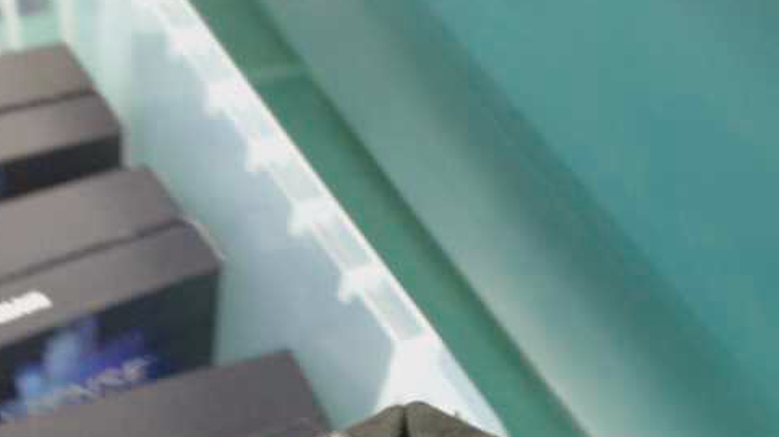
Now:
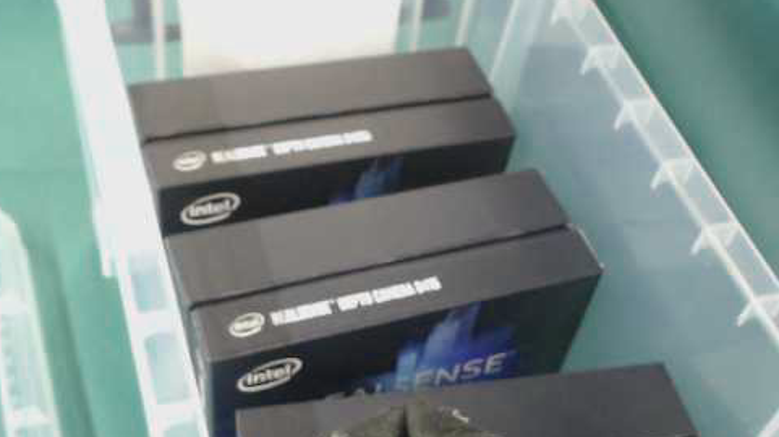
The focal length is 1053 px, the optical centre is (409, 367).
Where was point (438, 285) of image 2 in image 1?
[46, 302]
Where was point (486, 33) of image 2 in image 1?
[85, 24]
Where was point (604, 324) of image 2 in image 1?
[238, 313]
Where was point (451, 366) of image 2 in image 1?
[83, 381]
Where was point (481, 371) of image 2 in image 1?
[123, 380]
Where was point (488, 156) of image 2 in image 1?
[94, 155]
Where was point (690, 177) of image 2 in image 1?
[280, 155]
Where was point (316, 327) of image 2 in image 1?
out of view
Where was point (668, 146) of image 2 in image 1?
[256, 126]
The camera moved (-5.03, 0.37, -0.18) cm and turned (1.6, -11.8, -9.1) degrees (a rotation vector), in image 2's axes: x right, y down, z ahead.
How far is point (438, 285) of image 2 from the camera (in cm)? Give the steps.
In image 1: (46, 302)
Lens distortion: small
With the camera's turn undone = (46, 302) rotated by (-1.6, 11.8, 9.1) degrees = (287, 297)
Parallax in x = 287 - 438 = -151 px
Pixels from centre = 287 - 409 = -122 px
Depth = (focal length × move right - pixels from centre × move ahead) / parallax = (1053 × (-5.03) - (-122) × (-0.18)) / (-151) = (-5296.59 - 21.96) / (-151) = -5318.55 / (-151) = 35.2 cm
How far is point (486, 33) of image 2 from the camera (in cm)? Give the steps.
In image 1: (85, 24)
Lens distortion: small
With the camera's turn undone = (85, 24) rotated by (-1.6, 11.8, 9.1) degrees = (365, 40)
Parallax in x = 365 - 486 = -121 px
Pixels from centre = 365 - 409 = -44 px
Depth = (focal length × move right - pixels from centre × move ahead) / parallax = (1053 × (-5.03) - (-44) × (-0.18)) / (-121) = (-5296.59 - 7.92) / (-121) = -5304.51 / (-121) = 43.8 cm
